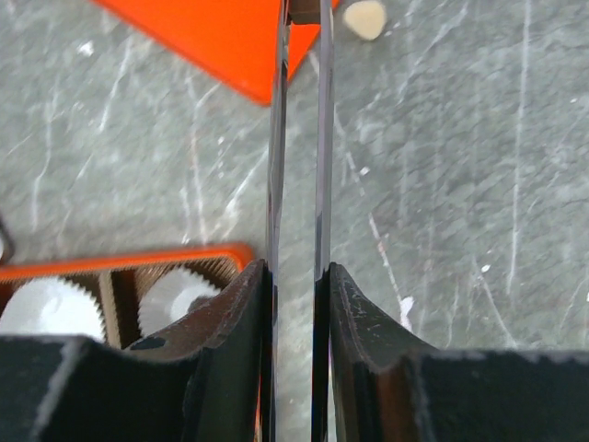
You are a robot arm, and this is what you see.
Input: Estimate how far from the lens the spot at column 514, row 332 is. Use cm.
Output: Around 35.7 centimetres.
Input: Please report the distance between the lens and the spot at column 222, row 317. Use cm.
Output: Around 9.1 centimetres.
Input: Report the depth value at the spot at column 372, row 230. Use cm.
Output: Around 35.3 centimetres.
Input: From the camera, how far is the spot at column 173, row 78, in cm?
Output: Around 34.7 centimetres.
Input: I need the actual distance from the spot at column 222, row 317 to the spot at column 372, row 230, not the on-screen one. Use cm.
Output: Around 27.6 centimetres.
